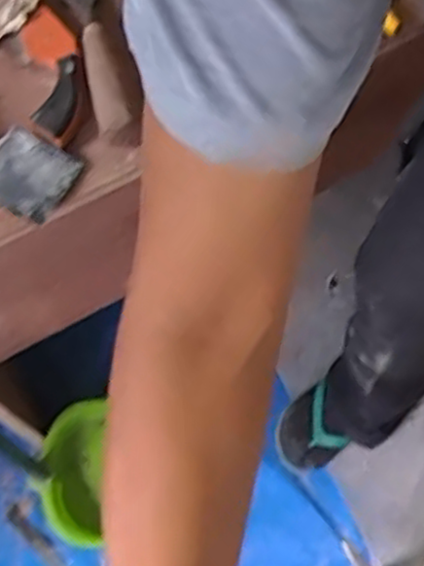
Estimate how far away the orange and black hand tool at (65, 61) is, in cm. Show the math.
Opposite edges: (44, 3), (63, 147)
Real span across the line of sight ≈ 13.6 cm
Apparent span = sqrt((63 - 44)^2 + (147 - 3)^2) = 145 px
Focal length ≈ 730 px
Distance from the camera = focal length * real span / apparent span = 730 * 13.6 / 145 = 68.5 cm
